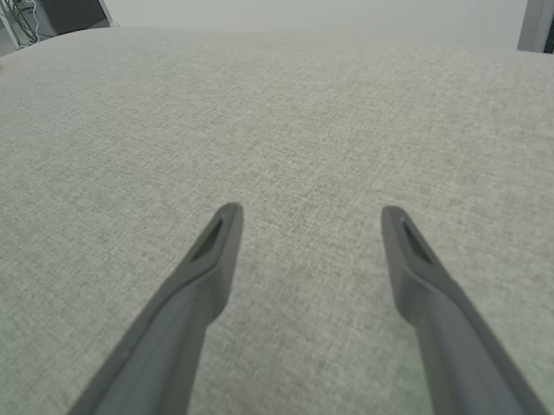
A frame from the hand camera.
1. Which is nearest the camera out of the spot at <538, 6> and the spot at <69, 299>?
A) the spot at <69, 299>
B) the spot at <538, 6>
A
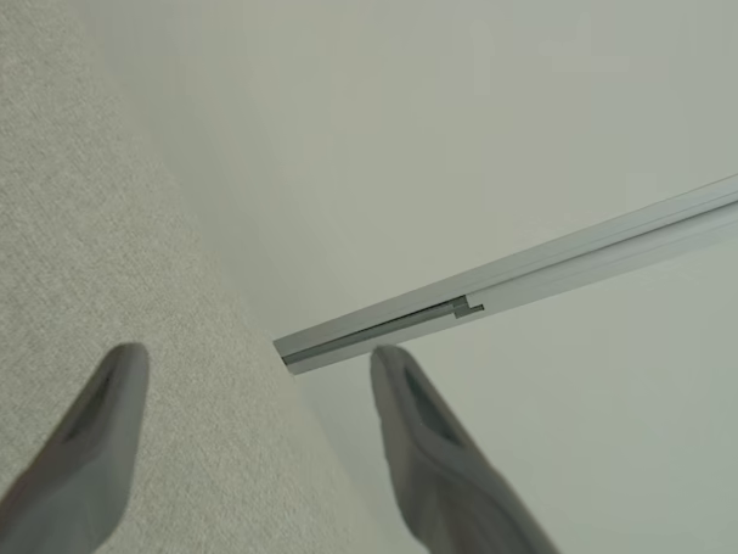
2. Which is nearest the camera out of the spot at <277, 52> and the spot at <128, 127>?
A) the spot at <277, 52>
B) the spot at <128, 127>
B
